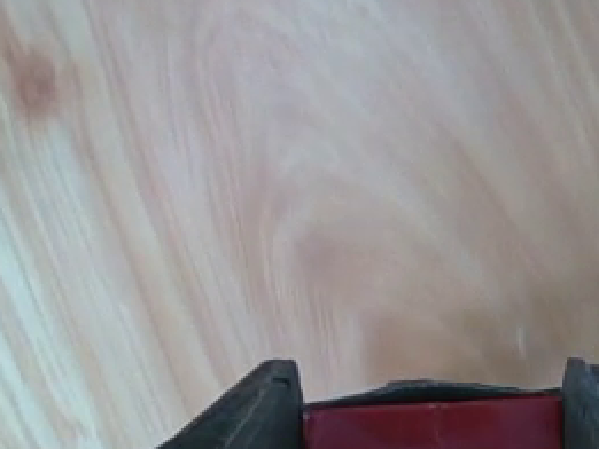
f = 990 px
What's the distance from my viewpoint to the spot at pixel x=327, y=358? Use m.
0.230 m
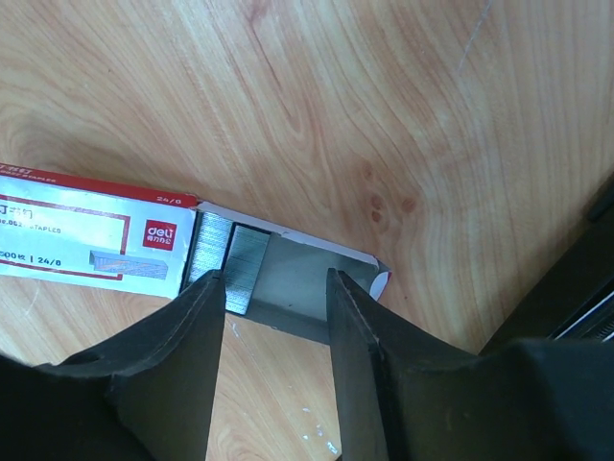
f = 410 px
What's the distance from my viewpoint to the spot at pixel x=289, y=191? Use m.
0.143 m
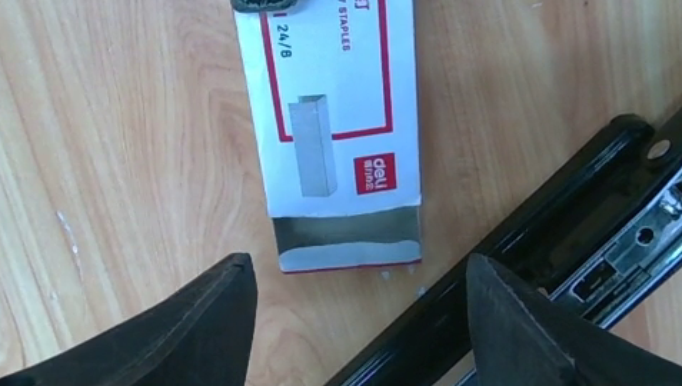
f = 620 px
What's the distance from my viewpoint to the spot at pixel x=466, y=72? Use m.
0.158 m
